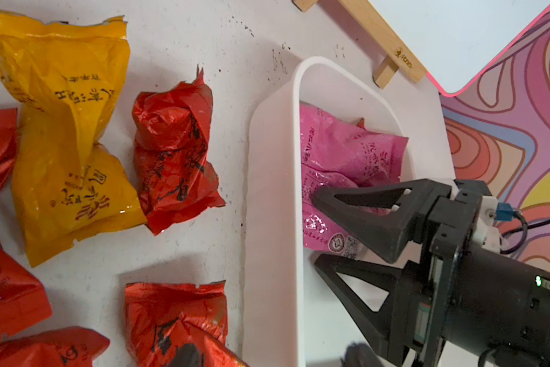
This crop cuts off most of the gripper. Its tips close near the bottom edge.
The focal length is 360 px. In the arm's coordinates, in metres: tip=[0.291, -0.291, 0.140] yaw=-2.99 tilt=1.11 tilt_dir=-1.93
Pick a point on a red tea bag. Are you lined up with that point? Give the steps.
Red tea bag: at (175, 114)
Going straight down, the gripper lands at: (111, 354)
Offset right in the picture ≈ 0.003 m
Offset up in the picture ≈ 0.108 m
Picture right, in the arm's axes = (cos(yaw), sin(yaw)) = (cos(-2.99), sin(-2.99)) = (-0.989, -0.151)
Picture up, in the arm's axes = (-sin(yaw), cos(yaw)) = (0.151, -0.989)
Move = offset right · picture right + offset up · picture up = 0.003 · (-0.989, -0.151) + 0.108 · (0.151, -0.989) = (0.013, -0.107) m
Target = tip + move = (0.291, -0.291) + (0.013, -0.107) = (0.304, -0.398) m
Length of the move = √(0.013² + (-0.107)²) = 0.108 m
Lined up (within 0.02 m)? 0.108 ≥ 0.02, so no
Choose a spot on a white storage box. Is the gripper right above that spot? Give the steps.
White storage box: at (300, 332)
Going straight down, the gripper lands at: (111, 354)
Offset right in the picture ≈ 0.085 m
Offset up in the picture ≈ 0.009 m
Picture right, in the arm's axes = (cos(yaw), sin(yaw)) = (cos(-2.99), sin(-2.99)) = (-0.989, -0.151)
Picture up, in the arm's axes = (-sin(yaw), cos(yaw)) = (0.151, -0.989)
Move = offset right · picture right + offset up · picture up = 0.085 · (-0.989, -0.151) + 0.009 · (0.151, -0.989) = (-0.083, -0.022) m
Target = tip + move = (0.291, -0.291) + (-0.083, -0.022) = (0.208, -0.313) m
Length of the move = √((-0.083)² + (-0.022)²) = 0.086 m
Lined up (within 0.02 m)? 0.086 ≥ 0.02, so no
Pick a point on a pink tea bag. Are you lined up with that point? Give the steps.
Pink tea bag: at (354, 152)
Going straight down, the gripper lands at: (111, 354)
Offset right in the picture ≈ 0.171 m
Offset up in the picture ≈ 0.142 m
Picture right, in the arm's axes = (cos(yaw), sin(yaw)) = (cos(-2.99), sin(-2.99)) = (-0.989, -0.151)
Picture up, in the arm's axes = (-sin(yaw), cos(yaw)) = (0.151, -0.989)
Move = offset right · picture right + offset up · picture up = 0.171 · (-0.989, -0.151) + 0.142 · (0.151, -0.989) = (-0.148, -0.166) m
Target = tip + move = (0.291, -0.291) + (-0.148, -0.166) = (0.143, -0.457) m
Length of the move = √((-0.148)² + (-0.166)²) = 0.222 m
Lined up (within 0.02 m)? 0.222 ≥ 0.02, so no
